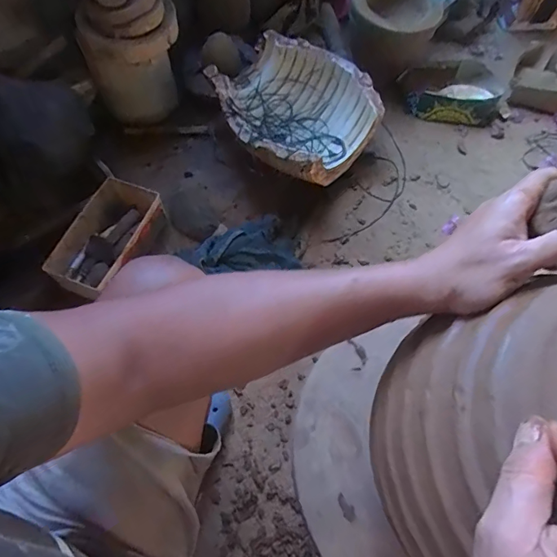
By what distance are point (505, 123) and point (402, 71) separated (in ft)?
0.962

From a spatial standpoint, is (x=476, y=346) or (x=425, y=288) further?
(x=425, y=288)

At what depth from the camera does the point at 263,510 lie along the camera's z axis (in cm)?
73.4

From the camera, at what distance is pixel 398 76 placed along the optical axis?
114.4cm

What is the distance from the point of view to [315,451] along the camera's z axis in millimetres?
528

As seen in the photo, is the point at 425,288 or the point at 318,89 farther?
the point at 318,89

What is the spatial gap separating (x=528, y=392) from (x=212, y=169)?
87.1 cm

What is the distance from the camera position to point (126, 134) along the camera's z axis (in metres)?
1.019

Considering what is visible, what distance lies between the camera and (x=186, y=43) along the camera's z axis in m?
1.159

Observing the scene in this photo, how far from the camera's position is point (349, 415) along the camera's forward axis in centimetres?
54.6

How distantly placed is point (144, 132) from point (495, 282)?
0.926m

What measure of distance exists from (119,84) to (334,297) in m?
0.882

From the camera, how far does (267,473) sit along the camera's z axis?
2.487ft

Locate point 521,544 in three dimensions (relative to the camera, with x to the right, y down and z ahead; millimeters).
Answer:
(108, 118, 194)

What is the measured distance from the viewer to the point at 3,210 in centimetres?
84.8

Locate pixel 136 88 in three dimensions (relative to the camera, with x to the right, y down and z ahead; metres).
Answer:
(-0.325, -0.433, 1.002)

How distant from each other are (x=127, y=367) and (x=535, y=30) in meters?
1.515

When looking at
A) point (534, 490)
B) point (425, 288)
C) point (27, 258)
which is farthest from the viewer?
point (27, 258)

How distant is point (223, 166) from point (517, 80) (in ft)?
2.657

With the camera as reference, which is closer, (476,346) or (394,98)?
(476,346)

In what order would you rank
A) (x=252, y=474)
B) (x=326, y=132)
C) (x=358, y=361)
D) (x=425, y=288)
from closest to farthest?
1. (x=425, y=288)
2. (x=358, y=361)
3. (x=252, y=474)
4. (x=326, y=132)

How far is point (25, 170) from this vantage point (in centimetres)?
79.4

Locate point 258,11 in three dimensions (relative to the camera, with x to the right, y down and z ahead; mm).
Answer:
(-58, -769, 1266)
